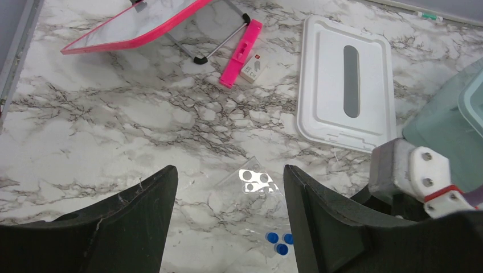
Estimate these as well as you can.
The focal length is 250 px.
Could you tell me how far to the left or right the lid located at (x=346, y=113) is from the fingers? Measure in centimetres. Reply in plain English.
With respect to the gripper tips, the lateral displacement of the lid located at (x=346, y=113) is 21 cm right.

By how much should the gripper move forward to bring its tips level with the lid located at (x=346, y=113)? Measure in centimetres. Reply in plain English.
Along where the gripper points, the separation between its tips and the lid located at (x=346, y=113) is 26 cm.

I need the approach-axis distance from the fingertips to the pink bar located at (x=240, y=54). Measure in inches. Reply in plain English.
The approach-axis offset between the TCP and the pink bar located at (x=240, y=54) is 13 in.

